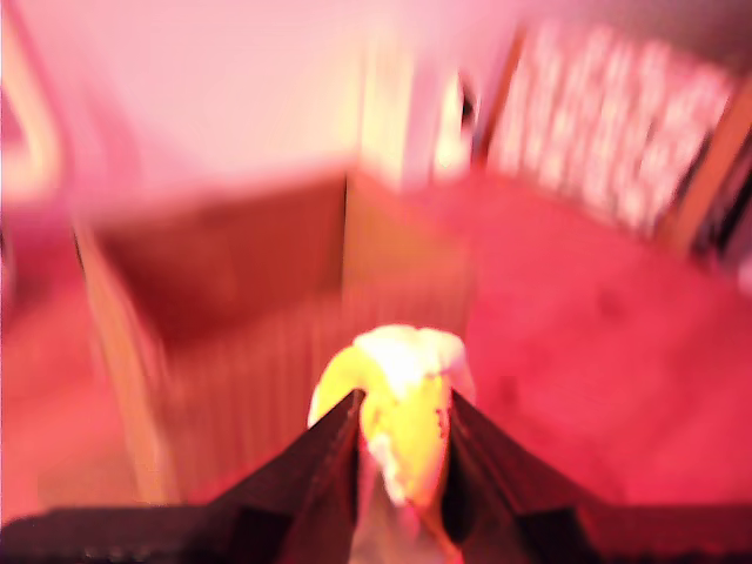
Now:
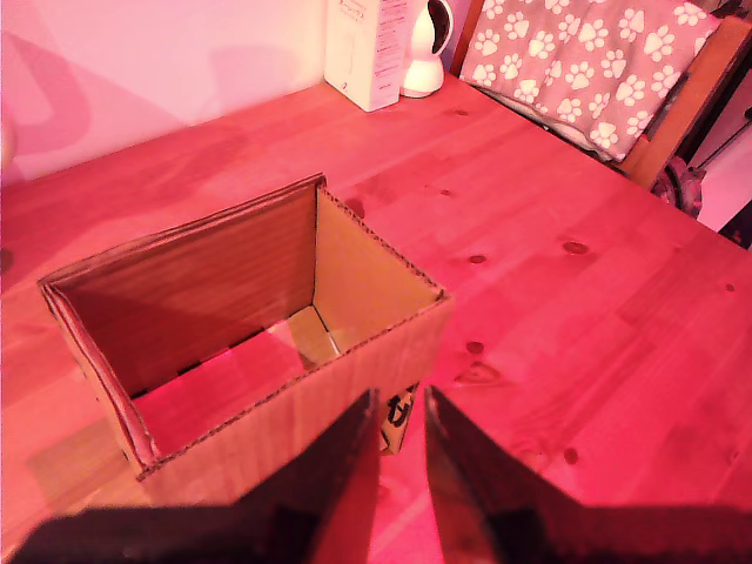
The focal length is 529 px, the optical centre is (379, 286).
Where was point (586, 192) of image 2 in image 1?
[618, 250]
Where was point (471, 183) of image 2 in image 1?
[501, 240]
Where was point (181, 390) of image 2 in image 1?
hidden
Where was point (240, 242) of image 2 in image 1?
[271, 226]
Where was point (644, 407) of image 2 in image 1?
[699, 449]
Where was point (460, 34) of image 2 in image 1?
[487, 118]
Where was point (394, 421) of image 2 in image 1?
hidden
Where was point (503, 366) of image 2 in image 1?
[539, 402]
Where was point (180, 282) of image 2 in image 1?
[210, 259]
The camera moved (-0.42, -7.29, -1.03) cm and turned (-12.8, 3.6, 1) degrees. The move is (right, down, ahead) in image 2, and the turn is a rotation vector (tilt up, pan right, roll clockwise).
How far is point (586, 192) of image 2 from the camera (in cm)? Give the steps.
Same point in image 1: (618, 250)
Lens distortion: small
Without the rotation = (618, 250) rotated by (12.8, -3.6, -1) degrees = (586, 126)
Shift in y = 126 − 192 = -66 px
Pixels from centre = 126 − 286 = -160 px
Depth = (focal length × move down − pixels from centre × move ahead) ÷ shift = (529 × (-7.29) − (-160) × (-1.03)) ÷ (-66) = (-3856.41 − 164.8) ÷ (-66) = -4021.21 ÷ (-66) = 60.9 cm
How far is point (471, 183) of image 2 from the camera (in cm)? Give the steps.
Same point in image 1: (501, 240)
Lens distortion: small
Without the rotation = (501, 240) rotated by (12.8, -3.6, -1) degrees = (469, 116)
Shift in y = 116 − 183 = -67 px
Pixels from centre = 116 − 286 = -170 px
Depth = (focal length × move down − pixels from centre × move ahead) ÷ shift = (529 × (-7.29) − (-170) × (-1.03)) ÷ (-67) = (-3856.41 − 175.1) ÷ (-67) = -4031.51 ÷ (-67) = 60.2 cm
